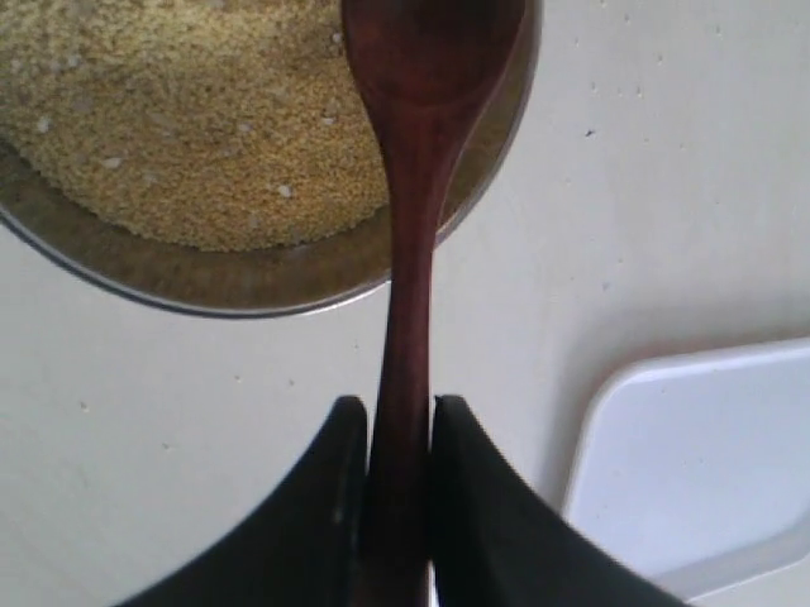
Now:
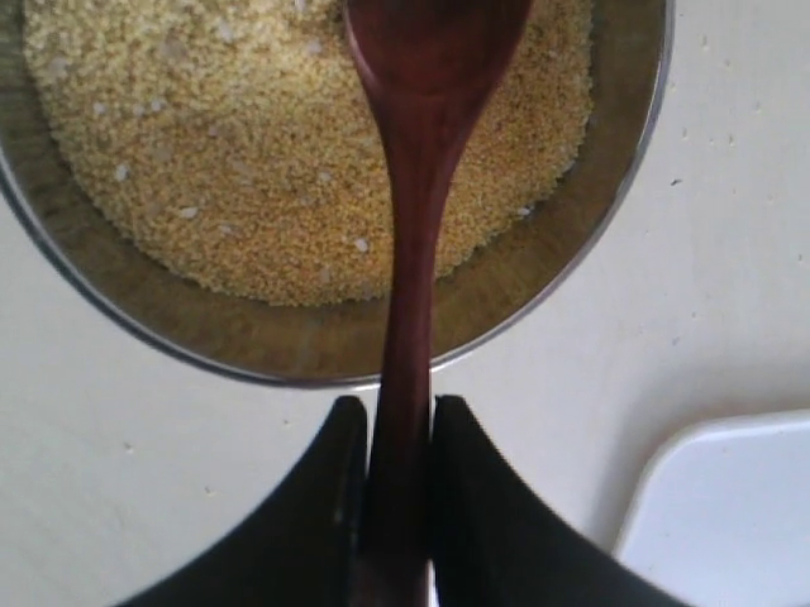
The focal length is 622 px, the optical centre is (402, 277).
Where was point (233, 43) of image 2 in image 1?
out of view
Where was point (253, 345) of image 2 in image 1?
[183, 283]
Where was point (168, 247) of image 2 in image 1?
[96, 195]
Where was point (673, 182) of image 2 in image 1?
[588, 133]
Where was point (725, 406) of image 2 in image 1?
[660, 347]
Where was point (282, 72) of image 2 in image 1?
[189, 26]
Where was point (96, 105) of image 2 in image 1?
[14, 61]
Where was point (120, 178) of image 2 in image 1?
[44, 130]
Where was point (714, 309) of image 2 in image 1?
[639, 253]
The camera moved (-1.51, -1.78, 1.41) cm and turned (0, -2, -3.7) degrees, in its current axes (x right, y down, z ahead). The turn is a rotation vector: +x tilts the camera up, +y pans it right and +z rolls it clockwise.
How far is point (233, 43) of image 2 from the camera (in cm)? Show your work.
Match in image 1: out of view, so can't triangulate
Estimated depth ≈ 13.2 cm
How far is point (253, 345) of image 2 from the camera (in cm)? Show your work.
Match in image 1: (183, 283)
Lens distortion: small
With the camera's turn undone = (183, 283) rotated by (0, 2, 3.7) degrees = (207, 270)
Disparity in y = 270 − 345 = -75 px
Pixels from centre = 270 − 277 = -7 px
Depth = (focal length × move down − pixels from centre × move ahead) ÷ disparity = (622 × (-1.78) − (-7) × 1.41) ÷ (-75) = (-1107.16 − (-9.87)) ÷ (-75) = -1097.29 ÷ (-75) = 14.6 cm
